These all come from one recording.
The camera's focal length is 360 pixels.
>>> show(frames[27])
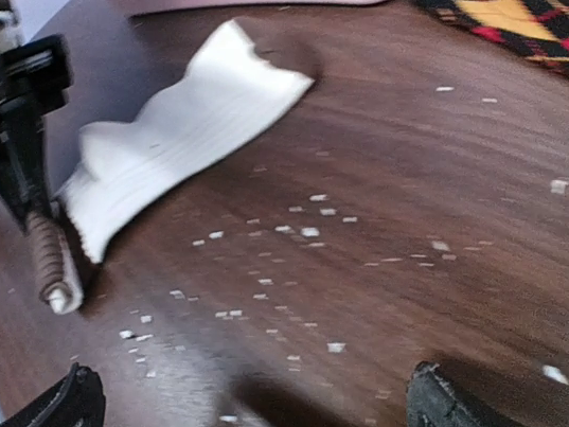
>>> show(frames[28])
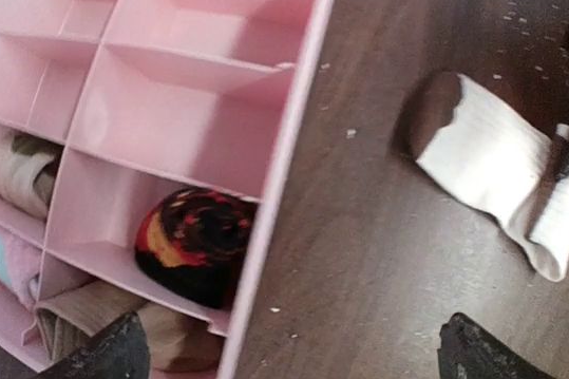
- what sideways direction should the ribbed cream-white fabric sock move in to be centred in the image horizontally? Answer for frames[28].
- Left
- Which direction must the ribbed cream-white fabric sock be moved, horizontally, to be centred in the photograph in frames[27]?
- Right
